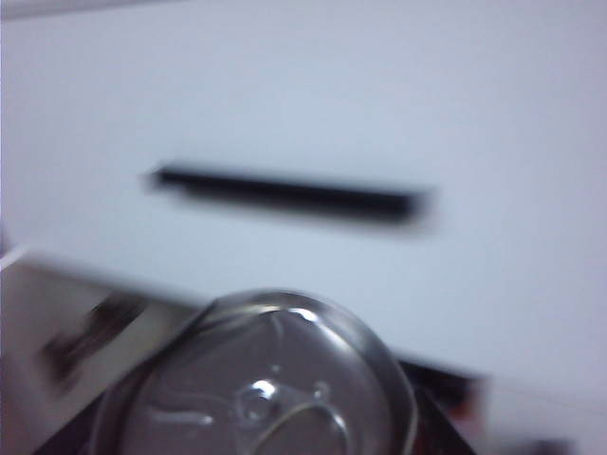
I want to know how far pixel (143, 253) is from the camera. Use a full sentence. From the viewpoint of this photo, pixel (143, 253) is 0.287 m away.
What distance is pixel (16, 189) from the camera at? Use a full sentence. Pixel (16, 189) lies at roughly 0.324 m from the camera.
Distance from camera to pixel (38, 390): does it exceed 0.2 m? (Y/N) Y
